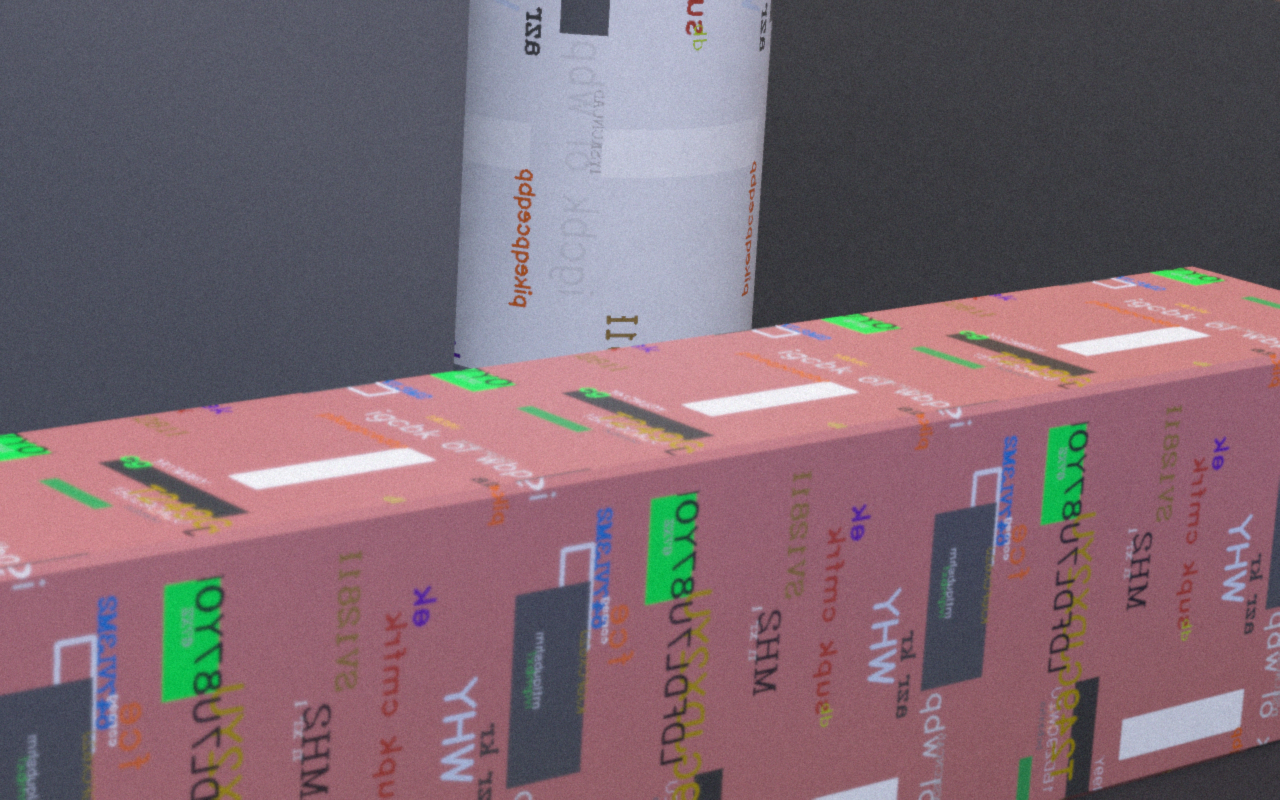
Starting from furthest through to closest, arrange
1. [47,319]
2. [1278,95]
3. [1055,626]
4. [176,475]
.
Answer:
[1278,95] > [47,319] > [1055,626] > [176,475]

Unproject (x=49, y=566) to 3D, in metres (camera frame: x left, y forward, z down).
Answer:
(0.048, 0.288, 0.014)

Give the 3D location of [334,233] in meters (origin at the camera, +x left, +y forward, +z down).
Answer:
(0.041, 0.473, -0.022)

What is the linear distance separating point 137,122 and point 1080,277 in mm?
223

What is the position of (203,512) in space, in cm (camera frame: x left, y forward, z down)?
(3.8, 30.3, 1.0)

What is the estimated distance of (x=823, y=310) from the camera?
1.950 ft

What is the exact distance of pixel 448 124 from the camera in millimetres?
473

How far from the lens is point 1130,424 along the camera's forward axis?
0.369m

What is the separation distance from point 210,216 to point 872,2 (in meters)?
0.503

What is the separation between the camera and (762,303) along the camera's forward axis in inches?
23.49

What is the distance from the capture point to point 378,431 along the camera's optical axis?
1.088 ft

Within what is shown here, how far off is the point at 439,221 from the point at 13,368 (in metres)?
0.060

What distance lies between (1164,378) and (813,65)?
0.478m

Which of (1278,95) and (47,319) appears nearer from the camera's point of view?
(47,319)

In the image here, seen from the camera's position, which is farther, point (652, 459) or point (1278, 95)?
point (1278, 95)

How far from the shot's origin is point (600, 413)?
0.343m

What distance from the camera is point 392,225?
475 millimetres

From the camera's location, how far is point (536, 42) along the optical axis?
0.506 metres

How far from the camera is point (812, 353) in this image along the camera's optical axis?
371 millimetres

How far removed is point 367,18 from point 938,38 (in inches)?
17.50

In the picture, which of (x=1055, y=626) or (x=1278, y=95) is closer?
(x=1055, y=626)

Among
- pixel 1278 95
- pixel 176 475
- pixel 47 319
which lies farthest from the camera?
pixel 1278 95

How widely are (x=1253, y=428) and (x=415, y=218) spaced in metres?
0.138
